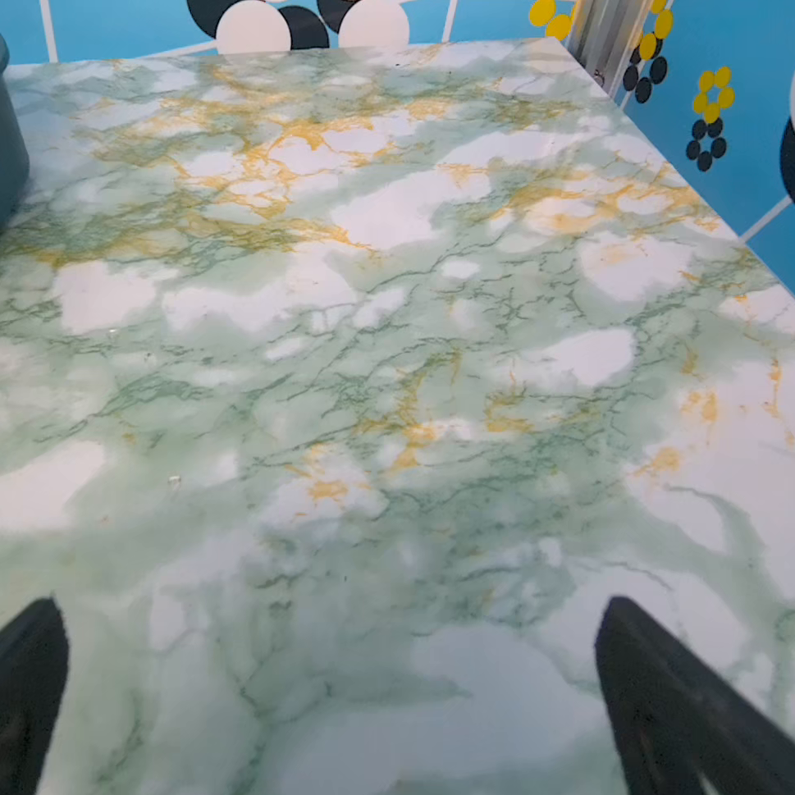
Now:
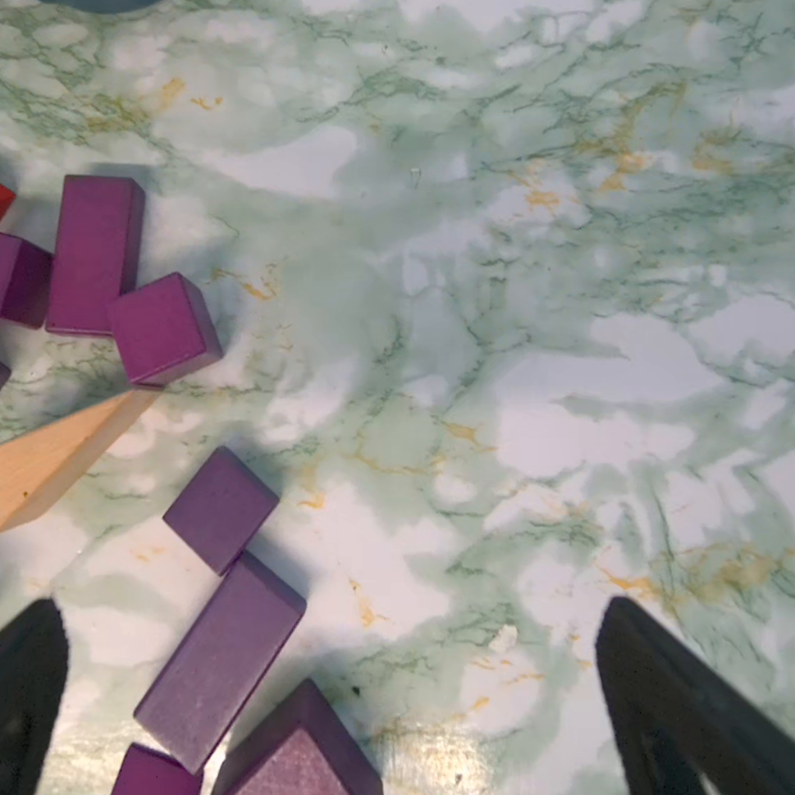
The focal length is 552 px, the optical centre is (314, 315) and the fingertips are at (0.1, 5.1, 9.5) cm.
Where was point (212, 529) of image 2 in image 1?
out of view
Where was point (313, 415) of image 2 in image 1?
out of view
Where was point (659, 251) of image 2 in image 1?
[475, 532]
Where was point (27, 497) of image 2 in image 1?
out of view
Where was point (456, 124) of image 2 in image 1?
[224, 420]
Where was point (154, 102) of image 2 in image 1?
out of view
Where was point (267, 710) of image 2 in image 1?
out of view
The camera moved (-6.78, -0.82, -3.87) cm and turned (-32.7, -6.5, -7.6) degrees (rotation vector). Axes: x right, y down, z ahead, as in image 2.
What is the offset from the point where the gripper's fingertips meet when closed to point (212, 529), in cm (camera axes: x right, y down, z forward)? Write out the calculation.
Same point in image 1: out of view, so can't triangulate
Depth ≈ 19.7 cm
Right of the camera ≈ -3.7 cm
Down from the camera ≈ 7.2 cm
Offset = (right, down, depth) − fingertips = (-3.7, 7.2, 19.7) − (0.1, 5.1, 9.5) = (-3.8, 2.1, 10.2) cm
Is that point where the fingertips would close? no
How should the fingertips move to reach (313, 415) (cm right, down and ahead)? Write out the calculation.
Same point in image 1: out of view, so can't triangulate
Depth ≈ 21.7 cm
Right of the camera ≈ 0.0 cm
Down from the camera ≈ 3.7 cm
Offset = (right, down, depth) − fingertips = (0.0, 3.7, 21.7) − (0.1, 5.1, 9.5) = (-0.1, -1.4, 12.2) cm
Is that point where the fingertips would close? no
